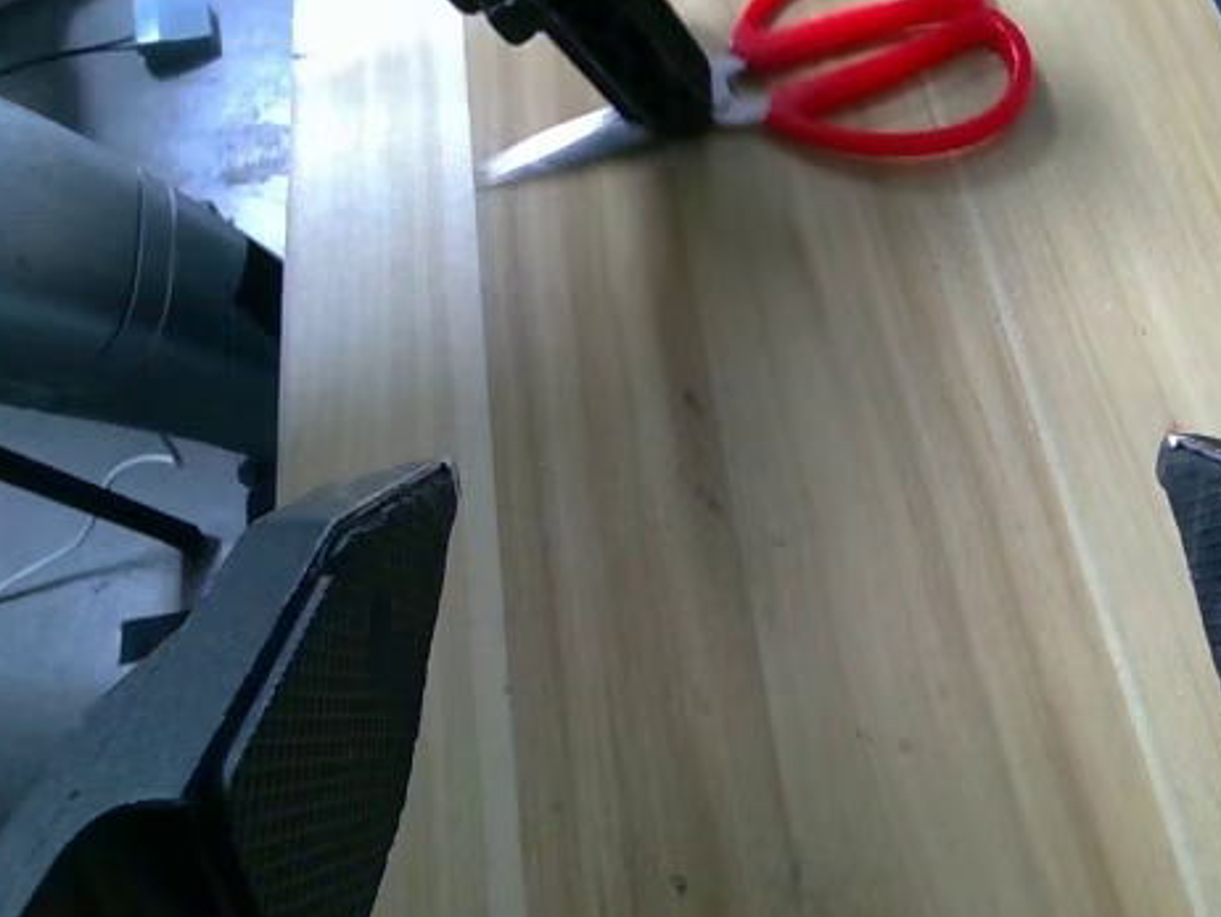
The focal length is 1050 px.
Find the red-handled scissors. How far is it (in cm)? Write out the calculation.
Location: (936, 25)
Opposite edges: (733, 42), (1026, 42)
Size in pixels = 1026 - 733 = 293 px
Real size ≈ 8.8 cm
Depth = focal length * real size / size in pixels = 1050 * 8.8 / 293 = 31.5 cm
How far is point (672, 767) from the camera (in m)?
0.23
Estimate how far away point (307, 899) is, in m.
0.07
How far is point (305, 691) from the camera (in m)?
0.07
